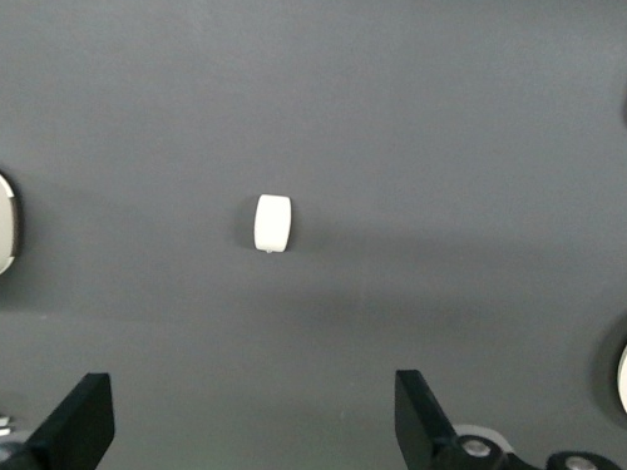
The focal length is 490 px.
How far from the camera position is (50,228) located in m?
0.54

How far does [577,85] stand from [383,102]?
8.29 inches

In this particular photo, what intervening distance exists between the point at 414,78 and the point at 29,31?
0.41 m

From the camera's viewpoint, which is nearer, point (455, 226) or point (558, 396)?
point (455, 226)

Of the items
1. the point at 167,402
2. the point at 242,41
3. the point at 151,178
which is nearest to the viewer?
the point at 242,41

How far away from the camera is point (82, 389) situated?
137 mm

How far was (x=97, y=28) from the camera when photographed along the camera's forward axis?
0.48 m

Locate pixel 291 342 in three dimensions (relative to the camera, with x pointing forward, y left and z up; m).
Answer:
(0.599, 0.027, -0.132)

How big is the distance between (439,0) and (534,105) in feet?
0.51

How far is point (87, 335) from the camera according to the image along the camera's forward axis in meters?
0.58

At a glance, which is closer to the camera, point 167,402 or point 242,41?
point 242,41

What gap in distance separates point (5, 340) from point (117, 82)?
34.7cm

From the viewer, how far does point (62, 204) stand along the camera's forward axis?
0.54 metres

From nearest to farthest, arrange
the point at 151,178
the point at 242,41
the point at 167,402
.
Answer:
the point at 242,41
the point at 151,178
the point at 167,402

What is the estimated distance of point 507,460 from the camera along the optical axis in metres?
0.11

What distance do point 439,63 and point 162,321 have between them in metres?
0.43

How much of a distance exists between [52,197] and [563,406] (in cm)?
68.0

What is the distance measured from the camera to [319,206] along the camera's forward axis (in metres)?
0.55

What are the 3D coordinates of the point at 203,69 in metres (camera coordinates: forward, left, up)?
(0.503, 0.116, 0.176)

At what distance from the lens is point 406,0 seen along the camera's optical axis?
0.50 meters

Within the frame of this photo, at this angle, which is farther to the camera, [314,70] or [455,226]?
[455,226]

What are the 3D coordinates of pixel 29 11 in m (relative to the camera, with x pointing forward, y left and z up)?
(0.476, 0.294, 0.231)

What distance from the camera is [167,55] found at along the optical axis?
1.631 ft
